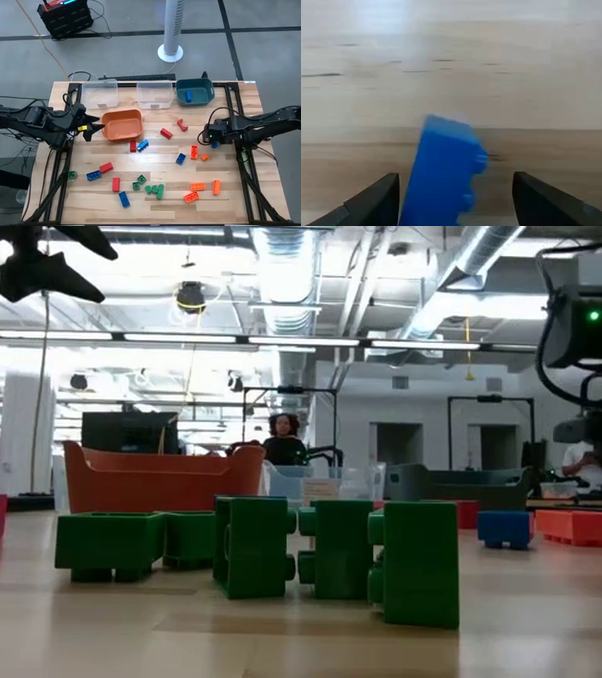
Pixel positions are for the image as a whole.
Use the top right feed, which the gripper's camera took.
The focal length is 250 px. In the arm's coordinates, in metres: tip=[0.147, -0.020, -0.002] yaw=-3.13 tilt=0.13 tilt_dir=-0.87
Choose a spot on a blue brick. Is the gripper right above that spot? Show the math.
Blue brick: pixel (442, 193)
Where the gripper would land: (454, 183)
Error right in the image ~ -0.005 m
Error up in the image ~ 0.006 m, ignoring height (the point only appears below the landing spot because of the viewpoint)
Image right, in the arm's axes = (cos(yaw), sin(yaw)) = (cos(-3.13), sin(-3.13)) = (-1.000, -0.012)
Image up, in the arm's axes = (-sin(yaw), cos(yaw)) = (0.012, -1.000)
Move = error right * image right + error up * image up = -0.005 * (-1.000, -0.012) + 0.006 * (0.012, -1.000) = (0.005, -0.006) m
Goal = tip + move = (0.147, -0.020) + (0.005, -0.006) = (0.152, -0.026) m
Distance to move = sqrt(0.005**2 + (-0.006)**2) = 0.008 m
Lined up (within 0.02 m)? 0.008 < 0.02, so yes
